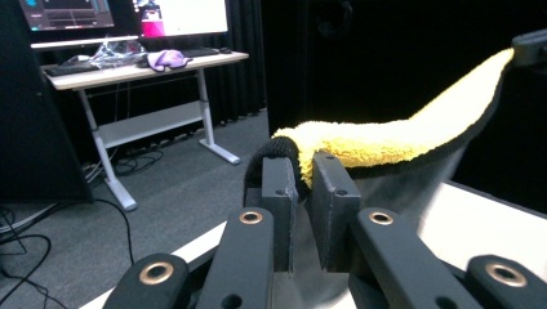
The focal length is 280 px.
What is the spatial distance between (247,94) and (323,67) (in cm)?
172.5

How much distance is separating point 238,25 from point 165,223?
176.4 centimetres

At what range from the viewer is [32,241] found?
1.463 meters

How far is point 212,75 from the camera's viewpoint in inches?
95.36

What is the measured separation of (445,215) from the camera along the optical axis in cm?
49.9

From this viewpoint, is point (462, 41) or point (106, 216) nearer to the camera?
point (462, 41)

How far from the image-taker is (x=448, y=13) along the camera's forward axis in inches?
28.18

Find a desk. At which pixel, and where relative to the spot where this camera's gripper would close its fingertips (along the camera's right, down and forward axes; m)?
(141, 72), offset (-0.725, -0.451, 1.403)

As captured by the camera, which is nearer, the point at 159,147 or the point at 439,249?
the point at 439,249

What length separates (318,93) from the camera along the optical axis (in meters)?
1.171

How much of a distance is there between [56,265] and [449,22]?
1.828 meters

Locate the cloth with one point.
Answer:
(387, 138)

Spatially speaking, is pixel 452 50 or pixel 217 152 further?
pixel 217 152

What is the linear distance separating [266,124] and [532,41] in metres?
2.447

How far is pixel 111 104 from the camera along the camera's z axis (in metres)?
1.869

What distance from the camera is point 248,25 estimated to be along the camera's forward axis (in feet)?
8.126

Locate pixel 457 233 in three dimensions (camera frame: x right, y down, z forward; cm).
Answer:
(30.8, 13.3, 46.1)

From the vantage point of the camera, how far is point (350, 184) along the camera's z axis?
81 mm

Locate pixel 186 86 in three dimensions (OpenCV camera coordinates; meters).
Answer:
(-0.674, -0.528, 2.193)
